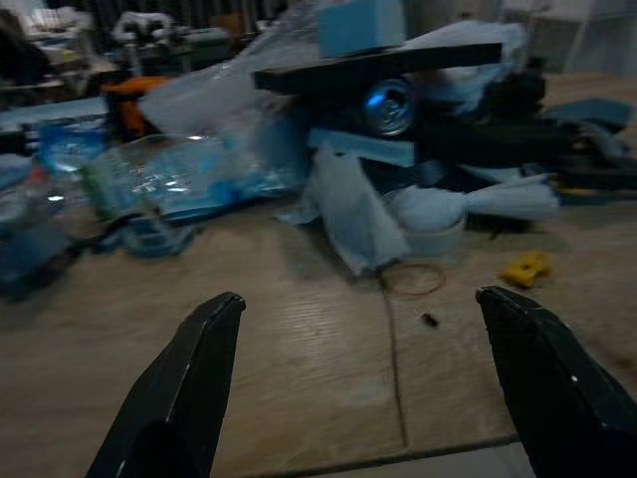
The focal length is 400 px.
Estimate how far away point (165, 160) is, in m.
0.438
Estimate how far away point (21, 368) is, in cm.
26.7
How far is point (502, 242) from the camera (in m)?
0.365
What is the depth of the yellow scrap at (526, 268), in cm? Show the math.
Actual size ≈ 2.3 cm
Opposite edges: (518, 258), (535, 280)
Apparent size = √((535 − 518)² + (280 − 258)²) = 28 px
Distance from the camera = focal length × actual size ÷ apparent size = 400 × 2.3 ÷ 28 = 32.9 cm
